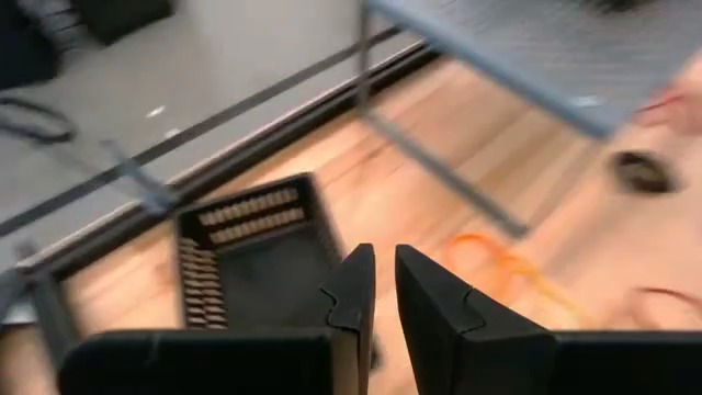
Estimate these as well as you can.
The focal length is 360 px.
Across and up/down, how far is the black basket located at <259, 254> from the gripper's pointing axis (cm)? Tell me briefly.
The gripper should go 9.4 cm left and 9.5 cm down.
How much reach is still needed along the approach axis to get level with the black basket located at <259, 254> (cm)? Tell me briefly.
18.0 cm from the fingertips.
